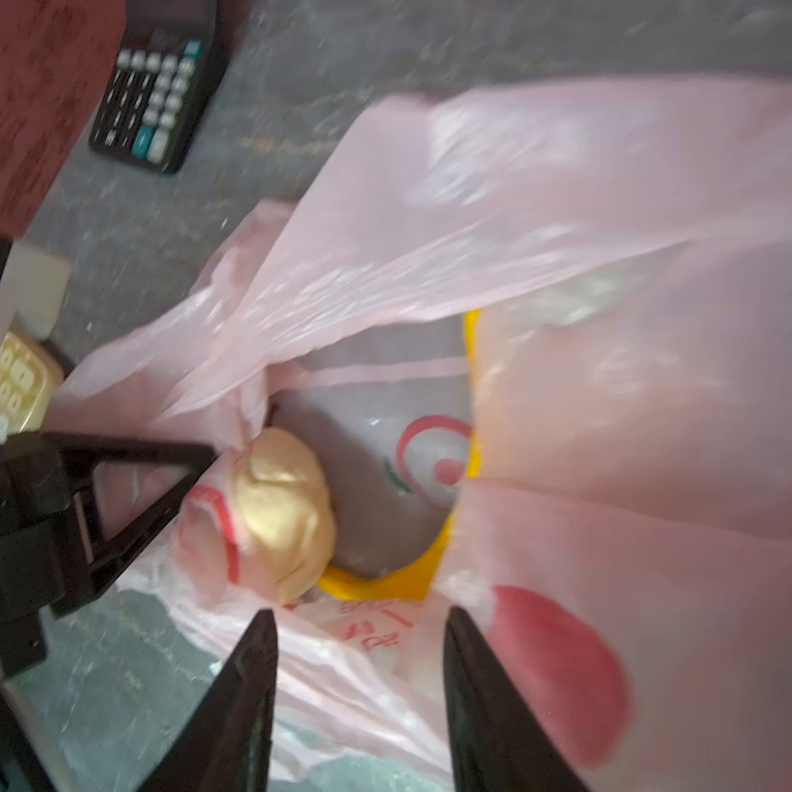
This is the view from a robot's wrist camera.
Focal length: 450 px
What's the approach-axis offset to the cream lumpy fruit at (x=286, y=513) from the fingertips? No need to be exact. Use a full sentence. The remaining forward travel before the fingers are even with the cream lumpy fruit at (x=286, y=513) is 10 cm.
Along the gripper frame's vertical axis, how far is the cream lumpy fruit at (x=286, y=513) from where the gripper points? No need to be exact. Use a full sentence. The gripper's vertical error to the cream lumpy fruit at (x=286, y=513), expressed in its own frame, is 5 cm down.
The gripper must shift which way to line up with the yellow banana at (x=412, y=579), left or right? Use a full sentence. In the photo, the yellow banana at (x=412, y=579) is found to the right of the gripper.
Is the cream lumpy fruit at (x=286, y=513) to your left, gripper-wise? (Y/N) Y
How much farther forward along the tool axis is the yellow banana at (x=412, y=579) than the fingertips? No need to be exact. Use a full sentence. The approach-axis offset between the TCP and the yellow banana at (x=412, y=579) is 9 cm.
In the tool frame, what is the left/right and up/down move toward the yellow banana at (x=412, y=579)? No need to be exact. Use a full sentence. The alignment correction needed for the yellow banana at (x=412, y=579) in gripper coordinates is 3 cm right and 9 cm down.
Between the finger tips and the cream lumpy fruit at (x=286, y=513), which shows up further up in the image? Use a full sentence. In the image, the cream lumpy fruit at (x=286, y=513) appears further up.
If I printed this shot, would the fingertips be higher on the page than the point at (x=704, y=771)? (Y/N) Y.
